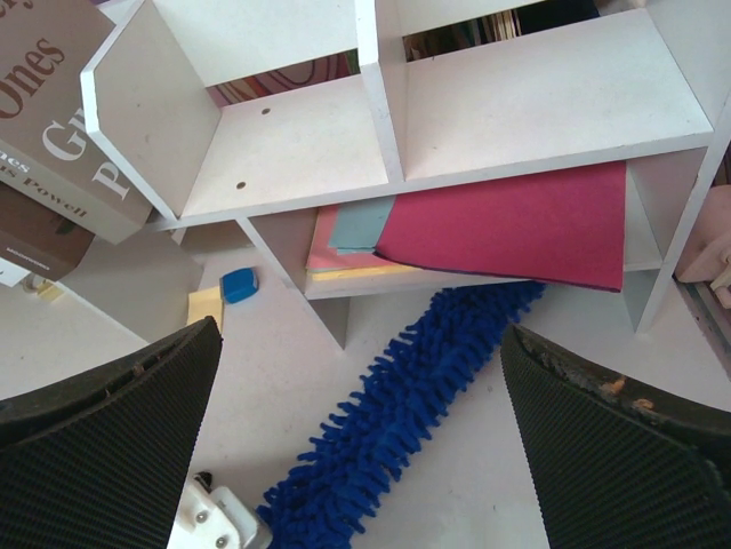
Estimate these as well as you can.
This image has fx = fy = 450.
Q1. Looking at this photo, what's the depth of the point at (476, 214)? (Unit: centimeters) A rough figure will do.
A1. Roughly 42 centimeters from the viewpoint.

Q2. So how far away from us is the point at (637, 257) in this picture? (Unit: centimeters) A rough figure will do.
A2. About 36 centimeters from the camera.

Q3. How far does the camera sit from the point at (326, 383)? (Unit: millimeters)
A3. It's 521 millimeters away.

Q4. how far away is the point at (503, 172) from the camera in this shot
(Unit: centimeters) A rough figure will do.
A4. About 30 centimeters.

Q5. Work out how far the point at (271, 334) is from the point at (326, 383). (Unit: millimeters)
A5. Roughly 110 millimeters.

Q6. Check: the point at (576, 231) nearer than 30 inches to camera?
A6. yes

